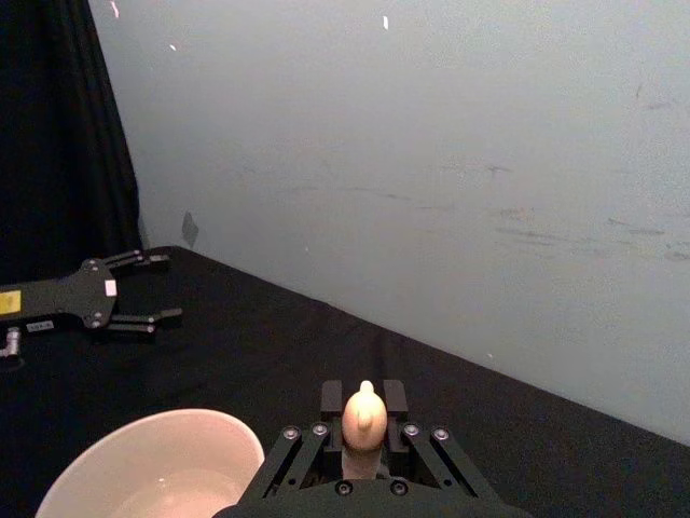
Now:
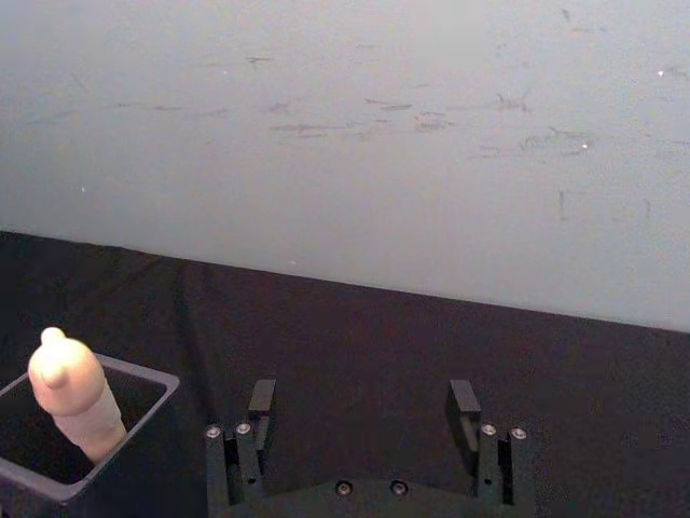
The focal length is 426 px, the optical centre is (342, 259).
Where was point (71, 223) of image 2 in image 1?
[289, 274]
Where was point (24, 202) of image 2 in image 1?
[256, 249]
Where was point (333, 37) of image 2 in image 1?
[584, 159]
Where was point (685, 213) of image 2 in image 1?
out of view
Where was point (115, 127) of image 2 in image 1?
[348, 205]
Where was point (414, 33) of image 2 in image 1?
[683, 165]
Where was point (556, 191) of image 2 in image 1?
out of view
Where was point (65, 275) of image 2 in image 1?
[283, 321]
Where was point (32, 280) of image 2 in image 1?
[258, 320]
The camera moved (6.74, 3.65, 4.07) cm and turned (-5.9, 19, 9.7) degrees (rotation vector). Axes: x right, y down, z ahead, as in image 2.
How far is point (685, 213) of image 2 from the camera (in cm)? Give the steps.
Same point in image 1: out of view, so can't triangulate
Depth ~ 32.6 cm
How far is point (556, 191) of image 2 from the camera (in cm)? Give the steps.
Same point in image 1: out of view, so can't triangulate
Depth ~ 34.9 cm
